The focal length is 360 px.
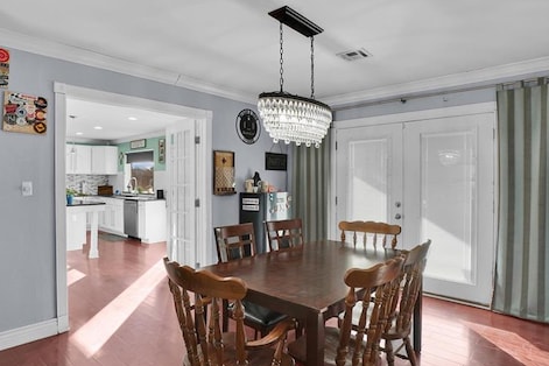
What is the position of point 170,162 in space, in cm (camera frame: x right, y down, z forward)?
(-139, -27, 475)

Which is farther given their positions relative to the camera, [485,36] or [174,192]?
[174,192]

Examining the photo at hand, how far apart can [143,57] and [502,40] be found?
10.0 feet

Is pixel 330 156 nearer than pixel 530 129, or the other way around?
pixel 530 129

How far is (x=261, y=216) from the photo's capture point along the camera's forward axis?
178 inches

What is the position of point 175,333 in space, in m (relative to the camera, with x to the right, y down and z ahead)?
(-0.85, 1.29, 3.05)

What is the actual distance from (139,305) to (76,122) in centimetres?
430

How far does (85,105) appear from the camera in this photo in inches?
198

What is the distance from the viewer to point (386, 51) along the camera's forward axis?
325cm

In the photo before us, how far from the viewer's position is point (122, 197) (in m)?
7.98

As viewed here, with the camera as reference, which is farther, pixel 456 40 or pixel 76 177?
pixel 76 177

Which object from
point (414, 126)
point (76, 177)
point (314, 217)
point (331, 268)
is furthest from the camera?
point (76, 177)

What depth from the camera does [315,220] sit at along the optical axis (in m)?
5.08

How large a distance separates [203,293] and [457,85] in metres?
3.70

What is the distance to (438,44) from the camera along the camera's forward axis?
311 centimetres

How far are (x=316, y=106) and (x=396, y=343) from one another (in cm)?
164

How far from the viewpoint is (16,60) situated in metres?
2.72

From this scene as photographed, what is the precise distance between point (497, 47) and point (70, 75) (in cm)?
366

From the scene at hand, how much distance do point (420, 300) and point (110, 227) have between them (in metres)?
7.28

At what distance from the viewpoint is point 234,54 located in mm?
3247

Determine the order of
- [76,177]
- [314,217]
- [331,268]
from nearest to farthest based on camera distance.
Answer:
1. [331,268]
2. [314,217]
3. [76,177]

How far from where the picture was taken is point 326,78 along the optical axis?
4058 mm

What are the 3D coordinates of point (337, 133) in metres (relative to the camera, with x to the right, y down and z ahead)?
(0.84, -0.67, 4.95)
